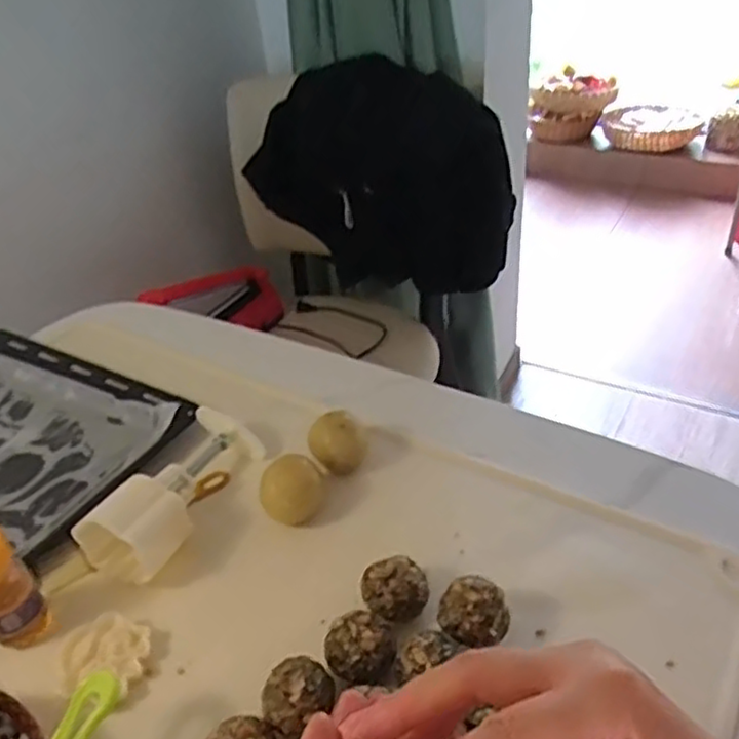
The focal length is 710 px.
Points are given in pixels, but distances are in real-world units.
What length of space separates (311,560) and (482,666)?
0.247 meters

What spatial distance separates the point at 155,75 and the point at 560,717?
140.5cm

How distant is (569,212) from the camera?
2.209 metres

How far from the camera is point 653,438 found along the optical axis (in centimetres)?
162.6

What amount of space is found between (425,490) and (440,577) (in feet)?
0.245

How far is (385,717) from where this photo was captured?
0.260 meters

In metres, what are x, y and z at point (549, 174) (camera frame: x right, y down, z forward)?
(0.667, -0.720, 2.624)

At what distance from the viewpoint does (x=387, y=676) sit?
1.350 feet

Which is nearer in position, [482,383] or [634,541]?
[634,541]

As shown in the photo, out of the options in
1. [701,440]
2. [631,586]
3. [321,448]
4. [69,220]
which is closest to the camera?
[631,586]

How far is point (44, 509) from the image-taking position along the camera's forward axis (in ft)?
1.809

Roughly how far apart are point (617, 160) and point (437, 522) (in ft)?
7.201

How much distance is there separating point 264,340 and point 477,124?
1.859 feet

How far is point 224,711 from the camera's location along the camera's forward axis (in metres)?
0.416

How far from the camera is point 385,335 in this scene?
1254 mm

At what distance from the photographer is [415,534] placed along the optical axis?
0.505 meters

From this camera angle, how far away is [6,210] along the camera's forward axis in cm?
135.8

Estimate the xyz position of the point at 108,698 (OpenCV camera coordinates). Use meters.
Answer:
(-0.139, 0.175, 0.378)

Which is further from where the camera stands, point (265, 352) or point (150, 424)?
point (265, 352)

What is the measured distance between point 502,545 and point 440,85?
2.604 feet

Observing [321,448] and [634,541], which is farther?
[321,448]

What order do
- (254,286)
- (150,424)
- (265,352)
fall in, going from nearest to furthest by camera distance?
(150,424), (265,352), (254,286)

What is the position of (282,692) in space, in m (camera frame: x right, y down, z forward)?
(-0.046, 0.172, 0.378)
